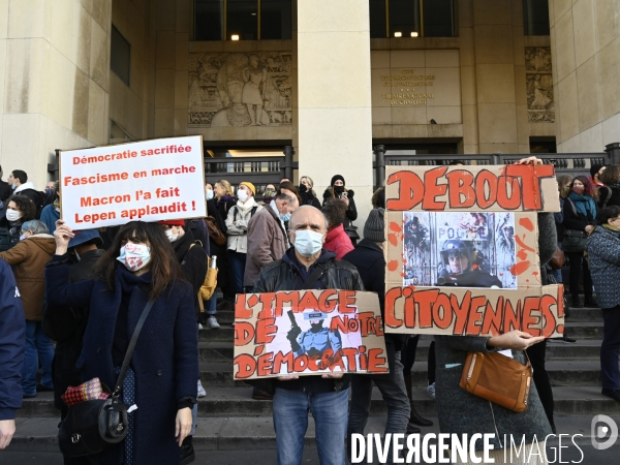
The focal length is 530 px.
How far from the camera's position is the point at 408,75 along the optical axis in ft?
63.0

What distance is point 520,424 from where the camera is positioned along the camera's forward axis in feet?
9.09

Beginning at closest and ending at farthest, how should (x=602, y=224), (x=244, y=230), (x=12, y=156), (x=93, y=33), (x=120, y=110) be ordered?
(x=602, y=224) → (x=244, y=230) → (x=12, y=156) → (x=93, y=33) → (x=120, y=110)

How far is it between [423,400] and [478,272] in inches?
139

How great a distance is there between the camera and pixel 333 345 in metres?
3.26

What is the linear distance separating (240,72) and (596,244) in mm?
15512

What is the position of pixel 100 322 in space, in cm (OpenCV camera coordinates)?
(-119, 51, 302)

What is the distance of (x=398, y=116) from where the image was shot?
19.0m

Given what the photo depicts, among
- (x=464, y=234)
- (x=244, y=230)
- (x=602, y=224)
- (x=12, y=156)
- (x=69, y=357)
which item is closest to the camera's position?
(x=464, y=234)

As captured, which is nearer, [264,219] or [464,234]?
[464,234]

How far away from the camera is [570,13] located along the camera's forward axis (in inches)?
535

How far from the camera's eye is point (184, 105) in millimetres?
19109

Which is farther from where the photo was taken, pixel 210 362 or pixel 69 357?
pixel 210 362

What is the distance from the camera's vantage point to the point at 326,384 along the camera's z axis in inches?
128

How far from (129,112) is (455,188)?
16.2m

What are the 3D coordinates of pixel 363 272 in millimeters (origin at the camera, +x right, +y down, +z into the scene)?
(415, 310, 4160)

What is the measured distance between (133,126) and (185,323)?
16.1 metres

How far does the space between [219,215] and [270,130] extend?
11329 mm

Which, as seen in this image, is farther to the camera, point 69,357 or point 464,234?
point 69,357

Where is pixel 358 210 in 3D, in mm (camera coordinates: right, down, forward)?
(957, -443, 10633)

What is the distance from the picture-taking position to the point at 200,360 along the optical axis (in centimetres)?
711

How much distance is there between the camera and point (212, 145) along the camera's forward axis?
19.5m

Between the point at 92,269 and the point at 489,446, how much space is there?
254cm
